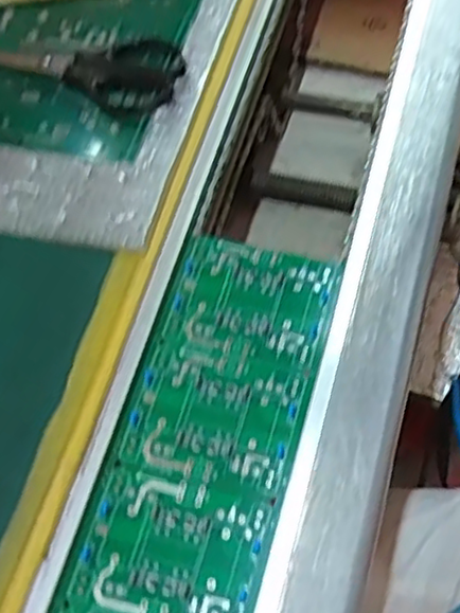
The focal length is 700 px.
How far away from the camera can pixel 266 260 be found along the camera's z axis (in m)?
0.419

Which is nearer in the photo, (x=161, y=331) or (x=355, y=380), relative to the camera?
(x=355, y=380)

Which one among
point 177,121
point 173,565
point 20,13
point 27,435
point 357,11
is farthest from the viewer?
point 357,11

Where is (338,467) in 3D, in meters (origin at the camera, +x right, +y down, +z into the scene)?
(0.053, 0.079, 0.336)

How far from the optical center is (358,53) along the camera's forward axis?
2.081 ft

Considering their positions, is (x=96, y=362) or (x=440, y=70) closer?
(x=96, y=362)

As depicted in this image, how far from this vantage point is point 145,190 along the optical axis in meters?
0.430

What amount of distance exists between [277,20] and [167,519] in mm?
364

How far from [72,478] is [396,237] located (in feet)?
0.727

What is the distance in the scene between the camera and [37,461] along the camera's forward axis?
14.39 inches

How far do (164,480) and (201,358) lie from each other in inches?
2.83

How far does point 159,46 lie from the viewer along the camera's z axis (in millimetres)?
473

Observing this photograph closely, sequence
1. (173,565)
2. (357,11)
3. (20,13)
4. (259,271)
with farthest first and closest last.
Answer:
(357,11) > (20,13) > (259,271) > (173,565)

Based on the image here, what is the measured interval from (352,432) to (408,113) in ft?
0.708

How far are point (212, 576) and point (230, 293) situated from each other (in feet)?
0.522

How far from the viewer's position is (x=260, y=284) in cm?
41.2

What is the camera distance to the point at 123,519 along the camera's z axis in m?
0.350

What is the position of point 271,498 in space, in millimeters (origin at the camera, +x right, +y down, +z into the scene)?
(21, 97, 347)

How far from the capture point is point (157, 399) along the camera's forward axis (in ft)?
1.248

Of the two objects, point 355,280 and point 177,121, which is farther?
point 177,121

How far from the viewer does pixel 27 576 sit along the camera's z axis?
13.18 inches

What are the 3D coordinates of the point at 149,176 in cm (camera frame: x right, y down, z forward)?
(-4.6, -7.4, 43.5)

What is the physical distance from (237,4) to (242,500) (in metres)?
0.339
